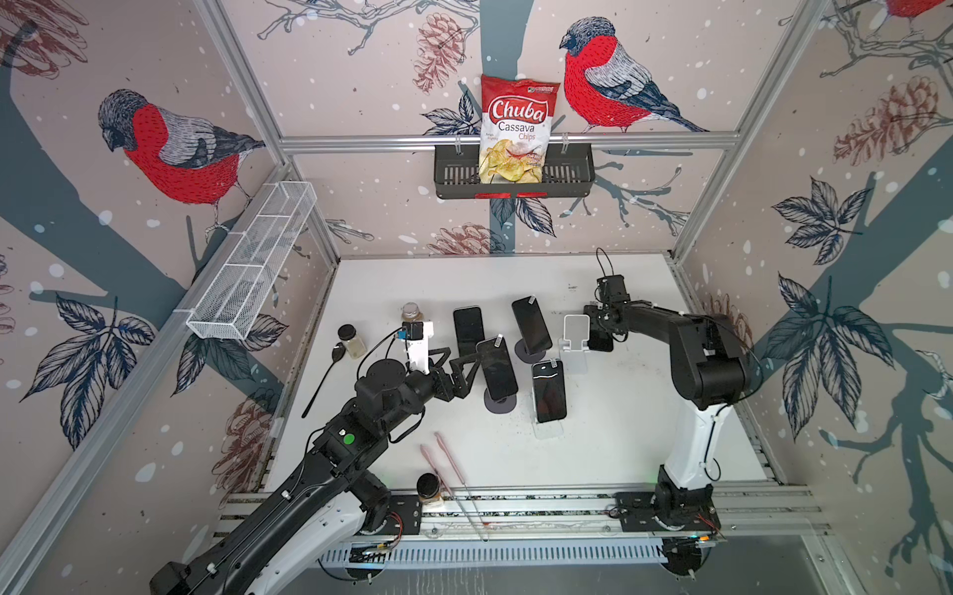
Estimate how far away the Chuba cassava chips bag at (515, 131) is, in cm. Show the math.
Edge pixels: (510, 183), (520, 79)
Real size ≈ 23.5 cm
Apparent size = √((520 - 510)² + (183 - 79)²) = 104 px
Focal length ≈ 360 px
Distance from the camera = focal length × real size / apparent size = 360 × 23.5 / 104 = 81.3 cm
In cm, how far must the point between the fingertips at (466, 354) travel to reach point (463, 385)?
9.5
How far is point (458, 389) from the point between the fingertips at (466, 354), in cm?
9.8
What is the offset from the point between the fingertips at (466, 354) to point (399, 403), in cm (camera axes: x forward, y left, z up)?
-15.8, 9.2, -4.5
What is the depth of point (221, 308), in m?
0.708
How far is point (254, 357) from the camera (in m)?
0.872
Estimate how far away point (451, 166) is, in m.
0.960
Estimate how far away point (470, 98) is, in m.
0.898
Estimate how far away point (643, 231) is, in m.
1.215
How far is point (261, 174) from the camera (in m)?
0.931
